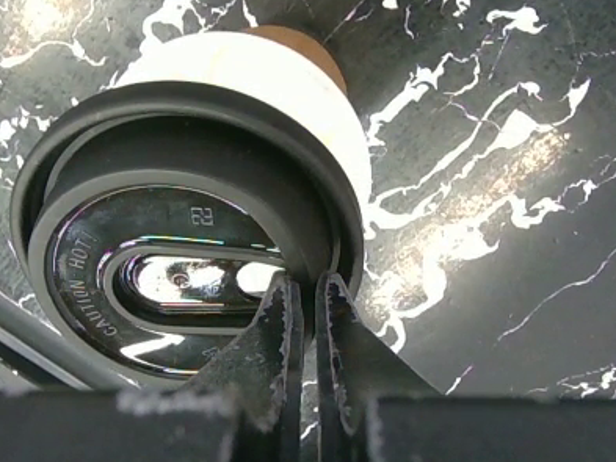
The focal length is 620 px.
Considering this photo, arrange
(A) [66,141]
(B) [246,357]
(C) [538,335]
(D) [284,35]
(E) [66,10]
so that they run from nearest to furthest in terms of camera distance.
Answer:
(B) [246,357], (A) [66,141], (D) [284,35], (E) [66,10], (C) [538,335]

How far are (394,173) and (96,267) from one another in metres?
0.174

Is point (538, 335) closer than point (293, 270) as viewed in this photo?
No

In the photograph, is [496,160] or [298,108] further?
[496,160]

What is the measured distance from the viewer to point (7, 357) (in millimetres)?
371

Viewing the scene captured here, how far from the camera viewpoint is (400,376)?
8.5cm

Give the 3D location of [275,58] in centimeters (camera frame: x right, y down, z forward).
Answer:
(-0.9, -4.8, 17.0)

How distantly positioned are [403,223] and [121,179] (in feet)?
0.635

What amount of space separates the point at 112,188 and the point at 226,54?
5.8 centimetres

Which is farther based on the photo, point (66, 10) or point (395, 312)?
point (395, 312)

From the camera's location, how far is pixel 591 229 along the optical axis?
0.292m

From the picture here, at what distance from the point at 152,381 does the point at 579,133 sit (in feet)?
0.691

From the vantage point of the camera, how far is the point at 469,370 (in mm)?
339

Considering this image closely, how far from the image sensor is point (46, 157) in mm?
139

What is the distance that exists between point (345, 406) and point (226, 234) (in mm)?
71

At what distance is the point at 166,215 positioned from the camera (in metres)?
0.136

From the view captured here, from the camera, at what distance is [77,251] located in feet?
0.465

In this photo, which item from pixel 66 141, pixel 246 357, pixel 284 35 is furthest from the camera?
pixel 284 35

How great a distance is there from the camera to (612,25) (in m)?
0.247

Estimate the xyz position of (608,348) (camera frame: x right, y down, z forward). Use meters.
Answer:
(0.159, 0.062, 0.324)

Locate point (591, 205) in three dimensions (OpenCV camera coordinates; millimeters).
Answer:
(134, -12, 286)

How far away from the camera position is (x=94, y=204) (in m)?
0.134

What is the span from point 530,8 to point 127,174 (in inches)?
7.65
